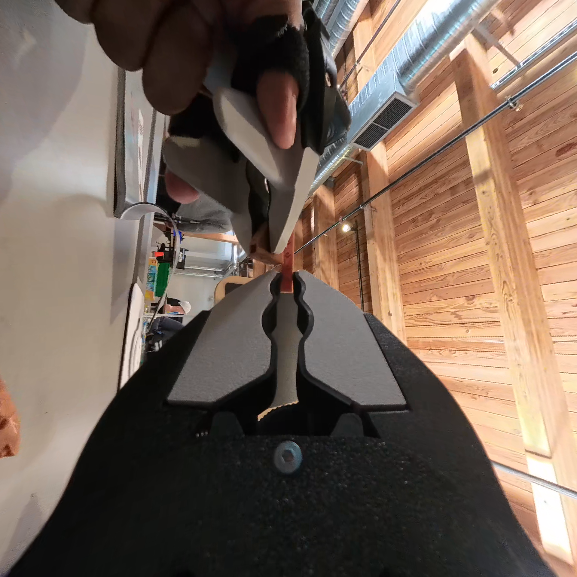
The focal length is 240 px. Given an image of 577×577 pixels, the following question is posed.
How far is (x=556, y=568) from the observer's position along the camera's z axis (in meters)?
1.472

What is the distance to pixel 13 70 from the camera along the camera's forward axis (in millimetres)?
94

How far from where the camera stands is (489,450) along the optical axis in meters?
2.078

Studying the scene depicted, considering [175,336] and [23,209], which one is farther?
[23,209]

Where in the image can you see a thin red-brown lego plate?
(287, 274)

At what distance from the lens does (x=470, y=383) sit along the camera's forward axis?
89.16 inches

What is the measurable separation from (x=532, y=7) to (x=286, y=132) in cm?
368.0

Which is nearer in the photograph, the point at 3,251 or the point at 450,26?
the point at 3,251

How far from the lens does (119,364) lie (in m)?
0.332

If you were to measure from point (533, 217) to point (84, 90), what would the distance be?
2.810m

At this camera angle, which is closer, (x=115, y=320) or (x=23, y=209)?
(x=23, y=209)

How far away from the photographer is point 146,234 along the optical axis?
1.579ft

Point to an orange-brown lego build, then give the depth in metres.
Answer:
[7,421], 0.083 metres

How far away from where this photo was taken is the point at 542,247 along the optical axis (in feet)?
6.203

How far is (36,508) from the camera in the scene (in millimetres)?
140

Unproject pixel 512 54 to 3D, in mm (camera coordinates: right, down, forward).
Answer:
(2007, -2096, 2169)

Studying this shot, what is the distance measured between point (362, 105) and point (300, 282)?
3267 mm

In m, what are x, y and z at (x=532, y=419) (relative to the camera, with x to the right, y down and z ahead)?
(1.596, 0.856, 1.587)

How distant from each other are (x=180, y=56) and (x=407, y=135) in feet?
12.707
